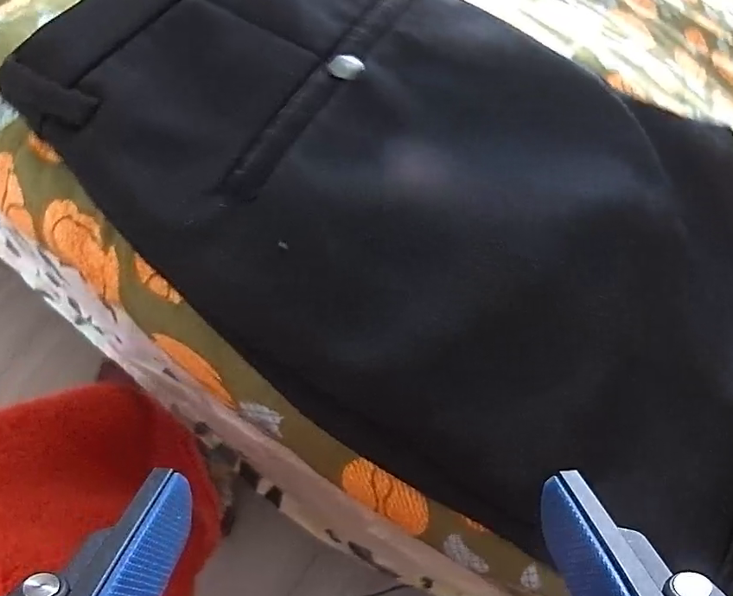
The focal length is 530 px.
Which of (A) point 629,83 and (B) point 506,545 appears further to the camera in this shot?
(A) point 629,83

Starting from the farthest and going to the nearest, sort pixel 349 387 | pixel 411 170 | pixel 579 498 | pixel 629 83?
pixel 629 83, pixel 411 170, pixel 349 387, pixel 579 498

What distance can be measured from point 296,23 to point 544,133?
0.104 metres

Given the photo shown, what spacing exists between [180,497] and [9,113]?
0.585ft

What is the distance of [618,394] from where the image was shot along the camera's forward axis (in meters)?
0.169

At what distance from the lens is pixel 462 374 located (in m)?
0.157

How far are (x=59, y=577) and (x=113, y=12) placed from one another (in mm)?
188

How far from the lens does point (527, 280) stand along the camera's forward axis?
169 millimetres

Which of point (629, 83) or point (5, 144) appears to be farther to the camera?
point (629, 83)

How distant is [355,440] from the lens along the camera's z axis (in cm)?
15.6

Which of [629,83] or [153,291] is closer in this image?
[153,291]

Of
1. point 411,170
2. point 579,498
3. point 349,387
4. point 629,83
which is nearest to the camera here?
point 579,498

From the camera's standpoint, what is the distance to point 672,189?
0.717ft

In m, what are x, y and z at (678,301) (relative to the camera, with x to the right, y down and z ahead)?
(0.126, 0.000, 0.190)

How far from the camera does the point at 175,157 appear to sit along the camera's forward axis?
6.18 inches

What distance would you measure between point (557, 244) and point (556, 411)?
58 mm

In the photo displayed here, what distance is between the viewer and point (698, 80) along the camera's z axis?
0.345m

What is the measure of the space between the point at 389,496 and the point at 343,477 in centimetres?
1.7

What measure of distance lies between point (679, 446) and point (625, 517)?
0.037 m

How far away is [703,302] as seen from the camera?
0.648 ft

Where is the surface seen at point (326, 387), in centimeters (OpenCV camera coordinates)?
(-1.2, 2.5, 15.1)

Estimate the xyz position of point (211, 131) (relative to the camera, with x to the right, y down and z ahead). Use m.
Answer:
(-0.050, -0.054, 0.162)

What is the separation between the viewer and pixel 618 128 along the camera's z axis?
210mm
